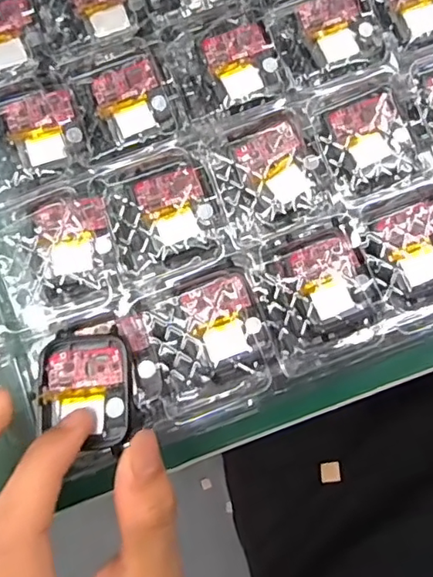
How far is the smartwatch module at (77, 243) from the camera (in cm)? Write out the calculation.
Edge pixels: (62, 196), (83, 299)
Actual span ≈ 4.7 cm
Span in the image = sqrt((83 - 62)^2 + (299 - 196)^2) = 105 px
Focal length ≈ 530 px
Depth = focal length * actual span / span in the image = 530 * 4.7 / 105 = 23.7 cm
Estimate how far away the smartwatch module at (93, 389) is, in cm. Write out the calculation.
Edge pixels: (85, 332), (85, 451)
Actual span ≈ 4.8 cm
Span in the image = 451 - 332 = 119 px
Depth = focal length * actual span / span in the image = 530 * 4.8 / 119 = 21.4 cm
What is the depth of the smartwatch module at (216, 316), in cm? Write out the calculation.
Edge pixels: (218, 271), (254, 371)
Actual span ≈ 4.7 cm
Span in the image = sqrt((254 - 218)^2 + (371 - 271)^2) = 106 px
Depth = focal length * actual span / span in the image = 530 * 4.7 / 106 = 23.5 cm
